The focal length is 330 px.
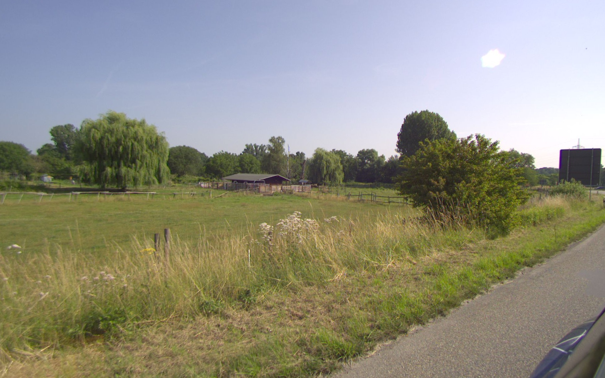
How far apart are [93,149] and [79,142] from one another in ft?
7.66

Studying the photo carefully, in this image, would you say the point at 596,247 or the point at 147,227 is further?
the point at 147,227

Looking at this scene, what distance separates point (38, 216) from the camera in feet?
83.0

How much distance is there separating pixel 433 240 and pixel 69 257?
12515 mm

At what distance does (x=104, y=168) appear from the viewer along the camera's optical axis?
5223cm

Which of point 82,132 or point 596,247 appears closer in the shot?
point 596,247

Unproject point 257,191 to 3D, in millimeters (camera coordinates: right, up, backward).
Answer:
(-9128, -536, -66159)

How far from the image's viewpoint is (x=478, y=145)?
1282 centimetres

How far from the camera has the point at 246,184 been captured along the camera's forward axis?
6545cm

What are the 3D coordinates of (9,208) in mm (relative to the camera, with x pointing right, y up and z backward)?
(-27336, -1759, -30451)

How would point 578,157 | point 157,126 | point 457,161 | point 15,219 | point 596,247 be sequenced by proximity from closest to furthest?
point 596,247 < point 457,161 < point 15,219 < point 578,157 < point 157,126

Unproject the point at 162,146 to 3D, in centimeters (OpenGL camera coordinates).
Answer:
(-2510, 741, -5877)

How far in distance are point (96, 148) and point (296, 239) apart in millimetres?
49534

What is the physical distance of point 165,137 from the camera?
57.8 metres

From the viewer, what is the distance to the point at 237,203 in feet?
142

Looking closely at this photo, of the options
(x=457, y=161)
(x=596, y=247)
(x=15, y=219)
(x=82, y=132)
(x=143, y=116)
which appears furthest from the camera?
(x=143, y=116)

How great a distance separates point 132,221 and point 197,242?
9973 millimetres

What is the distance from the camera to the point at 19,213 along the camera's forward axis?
2702 cm

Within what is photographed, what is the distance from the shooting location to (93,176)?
52.0 meters

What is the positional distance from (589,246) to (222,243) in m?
12.9

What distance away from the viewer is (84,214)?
88.0ft

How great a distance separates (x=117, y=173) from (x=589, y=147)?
200 feet
